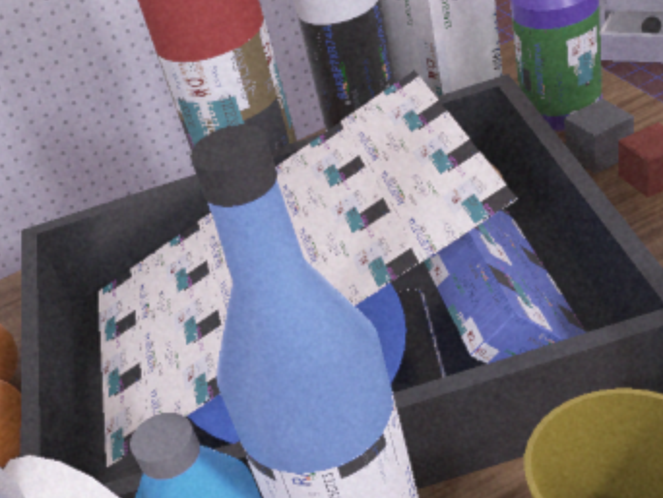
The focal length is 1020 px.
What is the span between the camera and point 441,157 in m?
0.67

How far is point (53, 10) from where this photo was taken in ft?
3.44

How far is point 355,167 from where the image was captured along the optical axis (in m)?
0.72

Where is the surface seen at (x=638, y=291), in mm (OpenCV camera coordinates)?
(185, 27, 631)

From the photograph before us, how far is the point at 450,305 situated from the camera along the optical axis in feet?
2.09

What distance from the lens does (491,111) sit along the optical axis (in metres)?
0.82

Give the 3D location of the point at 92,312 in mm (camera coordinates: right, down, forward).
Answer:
(-193, 51, 814)

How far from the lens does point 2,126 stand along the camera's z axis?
1083 millimetres

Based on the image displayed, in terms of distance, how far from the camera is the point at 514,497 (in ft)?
1.97

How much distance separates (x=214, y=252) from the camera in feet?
2.43

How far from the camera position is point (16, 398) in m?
0.69
